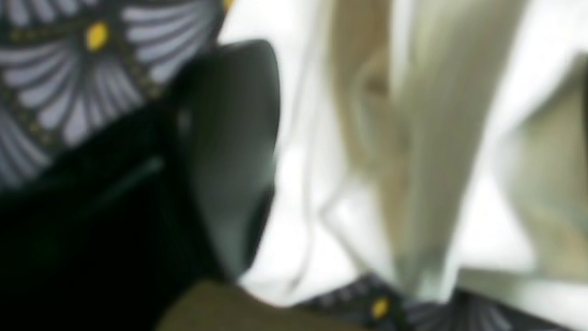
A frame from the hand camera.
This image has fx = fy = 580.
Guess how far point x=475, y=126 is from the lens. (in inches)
Close to 3.8 inches.
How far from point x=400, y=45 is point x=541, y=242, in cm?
roughly 4.9 centimeters
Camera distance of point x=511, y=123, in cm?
Looks like 10.3 centimeters.
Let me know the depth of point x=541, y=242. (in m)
Maybe 0.112 meters.
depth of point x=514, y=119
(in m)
That's 0.102 meters.
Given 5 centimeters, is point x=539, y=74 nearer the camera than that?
no
